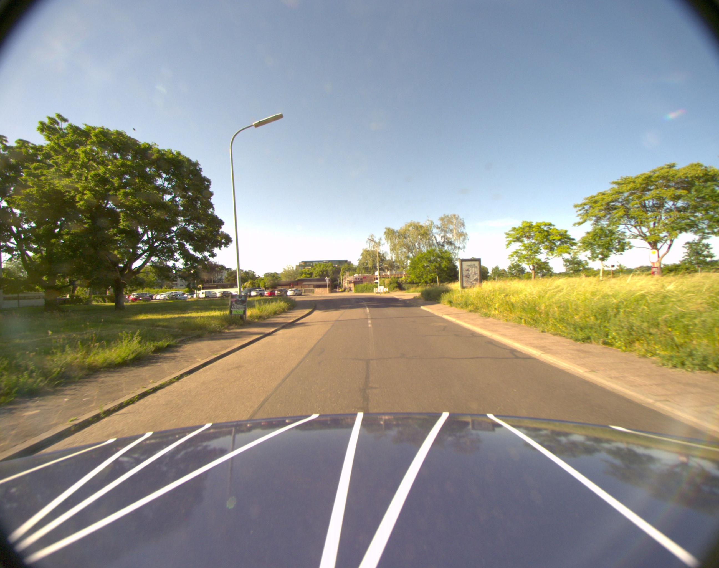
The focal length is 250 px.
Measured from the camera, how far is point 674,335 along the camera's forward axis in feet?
15.2

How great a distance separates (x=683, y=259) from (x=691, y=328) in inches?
3261

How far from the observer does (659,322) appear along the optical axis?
4996 millimetres

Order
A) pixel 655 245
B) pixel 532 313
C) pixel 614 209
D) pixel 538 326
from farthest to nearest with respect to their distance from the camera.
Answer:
pixel 614 209 > pixel 655 245 > pixel 532 313 > pixel 538 326

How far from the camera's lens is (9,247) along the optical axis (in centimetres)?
2185

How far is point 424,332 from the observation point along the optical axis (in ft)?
28.0

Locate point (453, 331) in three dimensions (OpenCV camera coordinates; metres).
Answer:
(3.18, 1.54, 8.72)

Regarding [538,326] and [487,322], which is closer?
[538,326]

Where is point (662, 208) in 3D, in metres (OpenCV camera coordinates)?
(30.35, -7.87, 25.44)

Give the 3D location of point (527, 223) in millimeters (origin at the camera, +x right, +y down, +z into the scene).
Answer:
(25131, -9477, 38159)

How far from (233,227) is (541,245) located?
46849mm

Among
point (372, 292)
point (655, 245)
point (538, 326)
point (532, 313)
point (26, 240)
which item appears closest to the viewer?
point (538, 326)

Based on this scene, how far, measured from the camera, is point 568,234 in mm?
37825

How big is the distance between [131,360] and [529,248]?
4671cm

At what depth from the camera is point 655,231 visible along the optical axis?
22.2 m

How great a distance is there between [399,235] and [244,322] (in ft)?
121

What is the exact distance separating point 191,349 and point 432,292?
19.3 m

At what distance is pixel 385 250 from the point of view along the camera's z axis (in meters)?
46.5

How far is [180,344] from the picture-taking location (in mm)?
7575

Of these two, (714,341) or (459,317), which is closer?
(714,341)

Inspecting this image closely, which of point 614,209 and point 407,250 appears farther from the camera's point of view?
point 407,250

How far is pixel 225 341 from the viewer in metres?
8.25

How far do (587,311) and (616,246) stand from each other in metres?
13.1
